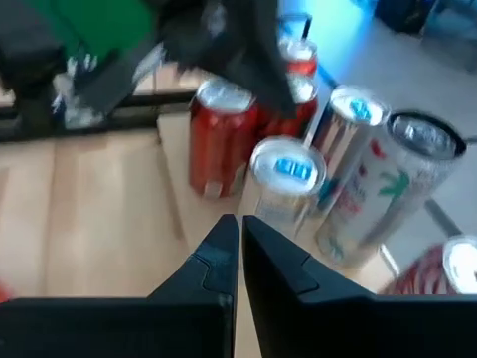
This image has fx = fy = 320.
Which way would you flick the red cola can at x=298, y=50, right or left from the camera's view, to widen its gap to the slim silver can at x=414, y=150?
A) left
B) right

A

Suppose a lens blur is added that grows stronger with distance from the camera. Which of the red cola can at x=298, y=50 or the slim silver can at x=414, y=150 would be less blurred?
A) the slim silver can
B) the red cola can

A

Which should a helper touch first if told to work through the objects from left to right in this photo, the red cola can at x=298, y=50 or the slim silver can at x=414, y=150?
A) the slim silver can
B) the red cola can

B

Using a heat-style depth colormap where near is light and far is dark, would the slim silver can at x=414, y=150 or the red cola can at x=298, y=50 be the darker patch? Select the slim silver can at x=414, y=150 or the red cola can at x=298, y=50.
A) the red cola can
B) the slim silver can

A

